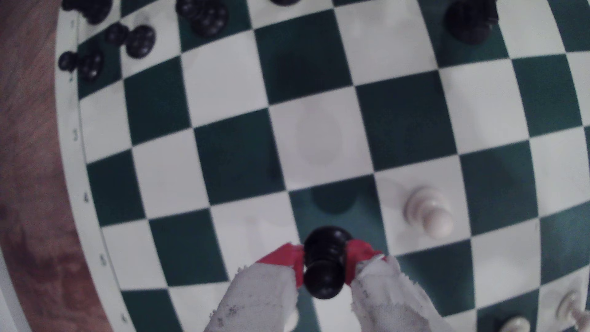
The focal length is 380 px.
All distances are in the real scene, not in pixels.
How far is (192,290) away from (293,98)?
10.5 cm

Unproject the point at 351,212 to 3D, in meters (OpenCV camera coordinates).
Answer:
(0.017, 0.016, 0.157)

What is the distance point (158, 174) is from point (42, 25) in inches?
6.32

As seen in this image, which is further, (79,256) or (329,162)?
(79,256)

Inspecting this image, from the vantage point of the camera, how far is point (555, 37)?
133mm

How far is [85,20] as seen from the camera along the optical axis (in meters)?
0.171

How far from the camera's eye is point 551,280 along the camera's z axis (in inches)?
5.65

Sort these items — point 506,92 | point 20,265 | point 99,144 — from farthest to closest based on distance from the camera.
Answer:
1. point 20,265
2. point 99,144
3. point 506,92

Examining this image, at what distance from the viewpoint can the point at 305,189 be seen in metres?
0.159

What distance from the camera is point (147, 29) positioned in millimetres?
159

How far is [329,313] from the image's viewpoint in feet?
0.534

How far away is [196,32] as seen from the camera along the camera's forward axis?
159mm

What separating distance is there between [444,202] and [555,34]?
0.339 ft

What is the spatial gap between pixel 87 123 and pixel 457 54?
0.190m

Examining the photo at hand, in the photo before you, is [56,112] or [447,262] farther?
[56,112]

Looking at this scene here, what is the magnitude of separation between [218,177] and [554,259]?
0.166m

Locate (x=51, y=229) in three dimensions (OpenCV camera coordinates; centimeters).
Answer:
(-17.0, 3.7, 19.0)

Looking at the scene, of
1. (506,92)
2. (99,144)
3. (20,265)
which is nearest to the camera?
(506,92)

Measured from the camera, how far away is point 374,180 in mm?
154

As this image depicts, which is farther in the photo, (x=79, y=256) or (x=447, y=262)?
(x=79, y=256)

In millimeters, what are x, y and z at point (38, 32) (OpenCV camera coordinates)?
(-196, -102, 180)

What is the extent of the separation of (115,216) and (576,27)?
0.263 meters

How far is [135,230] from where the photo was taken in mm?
175
